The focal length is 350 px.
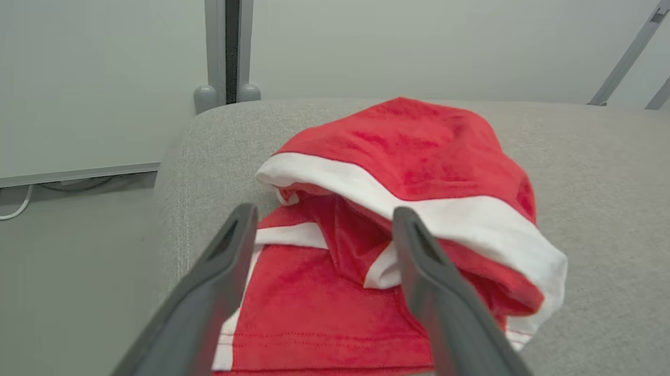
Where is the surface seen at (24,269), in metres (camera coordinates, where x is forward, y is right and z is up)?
(0.537, -0.513, -0.134)

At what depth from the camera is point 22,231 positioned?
1.923 ft

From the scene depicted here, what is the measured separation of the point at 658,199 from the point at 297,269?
361 mm

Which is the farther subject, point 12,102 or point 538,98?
point 538,98

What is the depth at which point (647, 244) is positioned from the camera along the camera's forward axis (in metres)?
0.270

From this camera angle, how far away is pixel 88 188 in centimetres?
68.8

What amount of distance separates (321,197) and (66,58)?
1.698 feet

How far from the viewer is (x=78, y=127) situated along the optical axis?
0.568 meters

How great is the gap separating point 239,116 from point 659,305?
1.229ft

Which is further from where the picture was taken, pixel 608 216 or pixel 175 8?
pixel 175 8

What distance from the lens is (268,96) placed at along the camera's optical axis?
26.61 inches

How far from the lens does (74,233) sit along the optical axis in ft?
1.986

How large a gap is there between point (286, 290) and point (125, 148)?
58.3cm

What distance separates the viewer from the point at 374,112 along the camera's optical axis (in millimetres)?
245

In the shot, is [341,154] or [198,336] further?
[341,154]

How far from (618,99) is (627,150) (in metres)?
0.822

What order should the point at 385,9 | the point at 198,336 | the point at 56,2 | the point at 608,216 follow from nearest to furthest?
the point at 198,336 → the point at 608,216 → the point at 56,2 → the point at 385,9

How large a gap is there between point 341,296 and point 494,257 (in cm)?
8.3

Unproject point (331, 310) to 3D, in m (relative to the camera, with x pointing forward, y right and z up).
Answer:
(0.183, -0.002, -0.065)

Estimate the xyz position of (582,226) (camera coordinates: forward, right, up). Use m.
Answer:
(0.273, 0.197, -0.031)

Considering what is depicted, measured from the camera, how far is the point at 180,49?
0.554 m

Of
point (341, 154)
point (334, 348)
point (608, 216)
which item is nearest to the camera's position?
point (334, 348)

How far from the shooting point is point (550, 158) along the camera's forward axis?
0.356m
